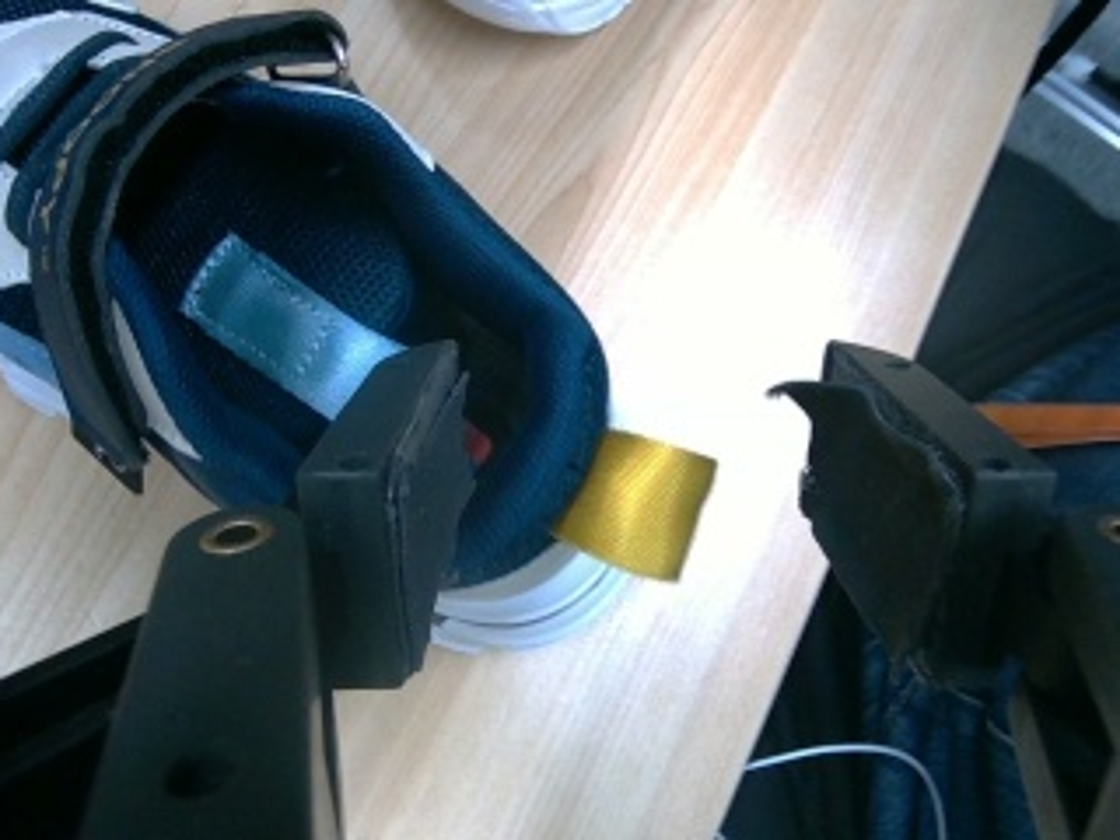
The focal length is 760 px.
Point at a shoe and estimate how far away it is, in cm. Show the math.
Location: (173, 229)
Edges: (104, 460), (385, 116)
Size in pixels = sqrt((385 - 104)^2 + (460 - 116)^2) = 444 px
Real size ≈ 7.3 cm
Depth = focal length * real size / size in pixels = 760 * 7.3 / 444 = 12.5 cm
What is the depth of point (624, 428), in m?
0.225
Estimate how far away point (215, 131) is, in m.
0.136
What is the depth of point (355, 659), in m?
0.080
